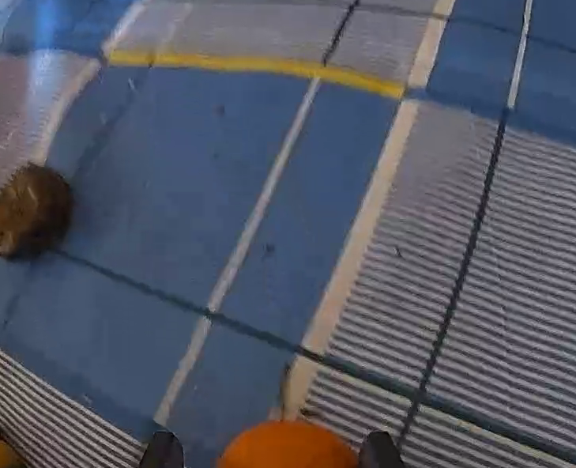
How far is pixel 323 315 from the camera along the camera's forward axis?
0.518 feet

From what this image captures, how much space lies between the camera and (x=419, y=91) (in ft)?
0.604

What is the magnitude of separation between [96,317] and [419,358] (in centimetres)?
12.3

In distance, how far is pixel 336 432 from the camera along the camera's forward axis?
0.461 ft

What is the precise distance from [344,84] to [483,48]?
0.206ft

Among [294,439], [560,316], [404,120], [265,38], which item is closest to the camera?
[294,439]

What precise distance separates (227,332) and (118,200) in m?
0.081

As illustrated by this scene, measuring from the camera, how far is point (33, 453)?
0.162 m

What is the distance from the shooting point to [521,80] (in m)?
0.175

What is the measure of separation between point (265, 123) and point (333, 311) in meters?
0.085

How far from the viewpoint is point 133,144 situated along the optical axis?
0.700 feet

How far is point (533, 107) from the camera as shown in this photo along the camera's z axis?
0.554ft

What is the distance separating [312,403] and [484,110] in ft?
0.413

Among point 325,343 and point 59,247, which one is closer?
point 325,343

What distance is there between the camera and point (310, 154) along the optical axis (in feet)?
0.607

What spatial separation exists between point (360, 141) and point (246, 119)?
5.0 centimetres

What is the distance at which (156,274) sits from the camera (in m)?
0.181

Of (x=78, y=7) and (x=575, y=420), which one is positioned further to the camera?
(x=78, y=7)

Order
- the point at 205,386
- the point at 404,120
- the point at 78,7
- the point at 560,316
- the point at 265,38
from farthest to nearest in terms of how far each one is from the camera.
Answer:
the point at 78,7, the point at 265,38, the point at 404,120, the point at 205,386, the point at 560,316

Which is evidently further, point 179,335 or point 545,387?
point 179,335

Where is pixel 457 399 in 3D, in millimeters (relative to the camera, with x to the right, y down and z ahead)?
(52, 49, 135)

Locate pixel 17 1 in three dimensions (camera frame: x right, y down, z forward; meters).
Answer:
(-0.204, -0.192, 0.307)

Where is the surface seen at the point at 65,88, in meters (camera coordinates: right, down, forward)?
(-0.123, -0.086, 0.245)
